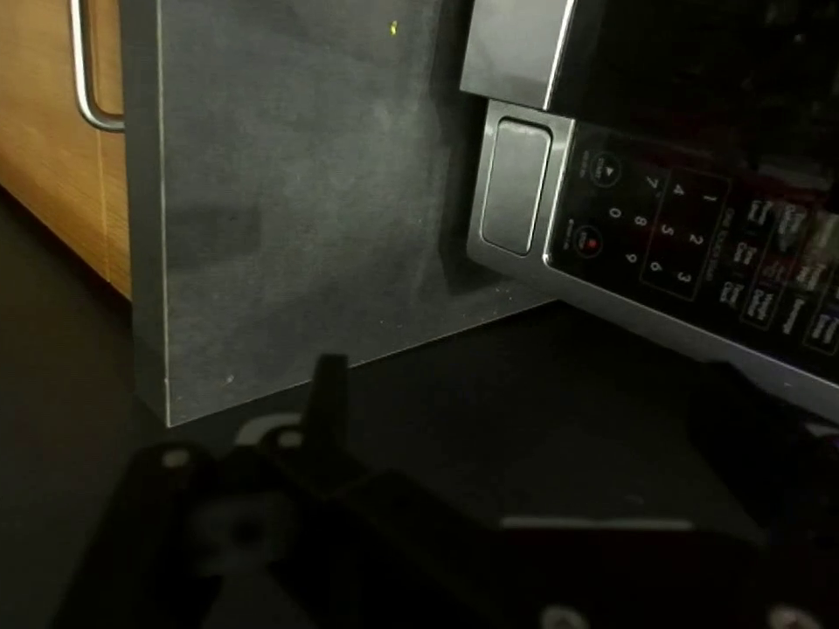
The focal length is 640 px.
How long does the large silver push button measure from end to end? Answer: 6.5 centimeters.
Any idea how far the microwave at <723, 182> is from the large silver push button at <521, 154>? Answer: 10.0 centimeters.
